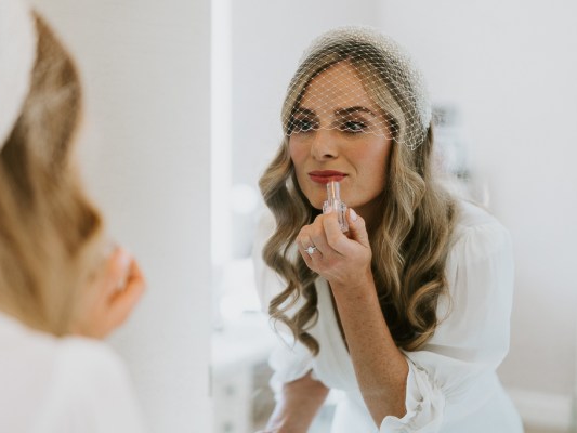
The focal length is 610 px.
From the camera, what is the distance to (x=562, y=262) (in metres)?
0.79

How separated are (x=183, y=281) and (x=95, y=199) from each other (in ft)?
0.63

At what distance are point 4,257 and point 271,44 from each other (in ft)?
1.60

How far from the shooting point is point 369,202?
0.77 meters

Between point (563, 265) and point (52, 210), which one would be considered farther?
point (563, 265)

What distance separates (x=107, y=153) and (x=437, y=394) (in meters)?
0.50

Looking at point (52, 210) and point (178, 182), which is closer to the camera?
point (52, 210)

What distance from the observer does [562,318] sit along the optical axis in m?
0.79

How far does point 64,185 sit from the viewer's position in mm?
507

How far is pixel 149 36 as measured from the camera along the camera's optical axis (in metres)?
0.67

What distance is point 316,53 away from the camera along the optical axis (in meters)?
0.76

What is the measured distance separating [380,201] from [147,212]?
290 mm

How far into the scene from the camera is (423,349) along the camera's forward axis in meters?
0.79

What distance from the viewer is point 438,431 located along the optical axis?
0.80 meters

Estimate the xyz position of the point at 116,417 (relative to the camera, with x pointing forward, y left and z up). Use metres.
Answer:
(0.48, 0.13, -0.16)

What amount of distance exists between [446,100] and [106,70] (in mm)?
429

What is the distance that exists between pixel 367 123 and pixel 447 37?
0.17 meters

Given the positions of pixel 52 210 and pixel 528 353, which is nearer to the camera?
pixel 52 210

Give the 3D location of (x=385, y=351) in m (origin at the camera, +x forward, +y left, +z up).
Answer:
(0.77, -0.12, -0.17)

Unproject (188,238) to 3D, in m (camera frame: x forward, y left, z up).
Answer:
(0.75, 0.12, -0.03)

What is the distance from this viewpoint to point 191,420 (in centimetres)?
78
